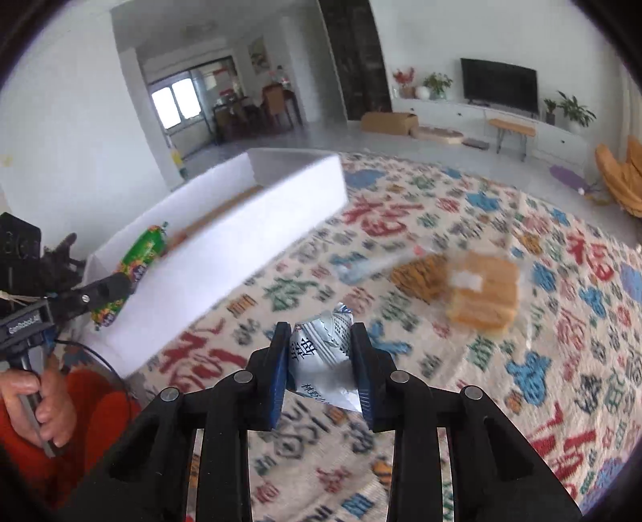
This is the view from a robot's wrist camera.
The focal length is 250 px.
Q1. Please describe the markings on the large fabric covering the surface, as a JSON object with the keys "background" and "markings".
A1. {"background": "cream", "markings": "multicoloured printed characters and small figures"}

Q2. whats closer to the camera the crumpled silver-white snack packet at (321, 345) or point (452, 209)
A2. the crumpled silver-white snack packet at (321, 345)

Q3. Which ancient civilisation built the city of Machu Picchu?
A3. The Inca civilisation

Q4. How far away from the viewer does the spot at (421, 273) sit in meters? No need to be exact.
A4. approximately 0.3 m

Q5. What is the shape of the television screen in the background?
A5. The television screen is rectangular.

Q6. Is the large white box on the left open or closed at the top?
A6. The large white box is open at the top.

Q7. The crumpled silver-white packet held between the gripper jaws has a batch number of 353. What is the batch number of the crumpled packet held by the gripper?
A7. Batch number 353

